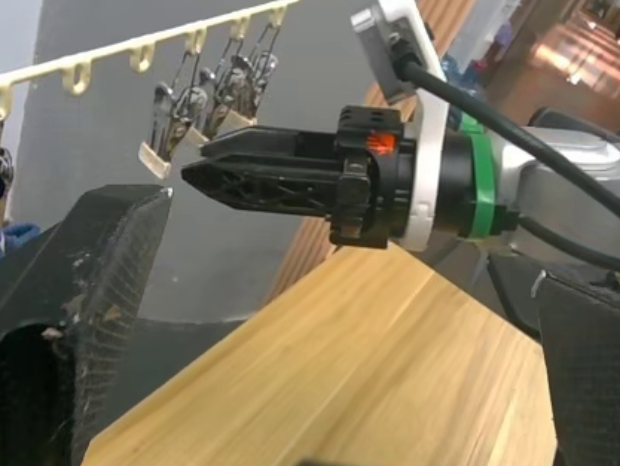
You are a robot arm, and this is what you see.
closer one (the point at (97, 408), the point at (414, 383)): point at (97, 408)
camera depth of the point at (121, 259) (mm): 73
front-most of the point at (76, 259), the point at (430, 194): point at (76, 259)
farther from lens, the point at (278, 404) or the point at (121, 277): point at (278, 404)
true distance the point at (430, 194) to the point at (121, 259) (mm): 186
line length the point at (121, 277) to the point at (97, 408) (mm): 16
